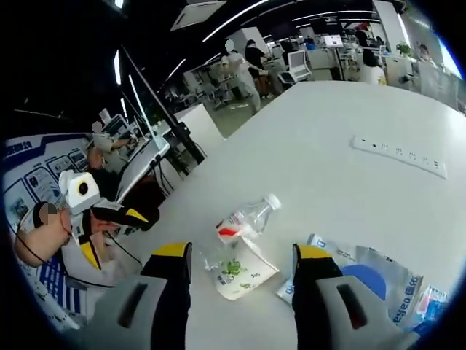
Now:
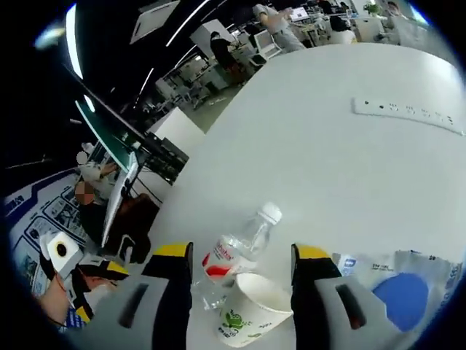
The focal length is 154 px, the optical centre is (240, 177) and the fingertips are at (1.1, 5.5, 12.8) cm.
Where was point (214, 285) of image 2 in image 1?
[221, 244]
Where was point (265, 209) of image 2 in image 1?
[269, 197]
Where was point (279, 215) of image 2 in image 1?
[278, 204]
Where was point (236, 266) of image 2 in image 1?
[242, 230]
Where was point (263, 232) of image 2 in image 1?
[265, 214]
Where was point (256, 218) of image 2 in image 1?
[262, 202]
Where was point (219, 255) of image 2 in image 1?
[232, 221]
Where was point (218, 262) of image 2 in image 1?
[230, 226]
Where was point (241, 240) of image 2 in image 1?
[249, 213]
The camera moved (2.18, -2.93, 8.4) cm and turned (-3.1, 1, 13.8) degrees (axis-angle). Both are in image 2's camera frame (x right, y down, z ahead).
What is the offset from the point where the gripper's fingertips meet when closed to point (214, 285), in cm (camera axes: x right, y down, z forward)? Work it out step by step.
Same point in image 1: (221, 244)
Lens distortion: too large to triangulate
Depth by eye ≈ 14.4 cm
Right of the camera ≈ -3.0 cm
Down from the camera ≈ 12.5 cm
Offset = (right, down, depth) - fingertips = (-3.0, 12.5, 14.4) - (1.1, 5.5, 12.8) = (-4.1, 7.0, 1.6) cm
Between the fingers? no
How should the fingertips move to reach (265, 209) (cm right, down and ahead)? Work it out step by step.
Same point in image 1: (269, 197)
Lens distortion: small
Corrected for the turn = (269, 197) rotated by (3.1, -1, -13.8) degrees = (269, 182)
Parallax in y = 182 - 209 = -27 px
Pixels from centre = 182 - 177 = 5 px
Depth = (focal length * move down - pixels from centre * move ahead) / parallax = (154 * (-2.93) - 5 * 8.4) / (-27) = (-451.22 - 42) / (-27) = -493.22 / (-27) = 18.3 cm
Right of the camera = (x - centre x) * depth / focal length = (265 - 240) * 18.3 / 154 = 3.0 cm
Down from the camera = (y - centre y) * depth / focal length = (209 - 177) * 18.3 / 154 = 3.8 cm
Offset = (right, down, depth) - fingertips = (3.0, 3.8, 18.3) - (1.1, 5.5, 12.8) = (1.9, -1.7, 5.5) cm
Between the fingers? no
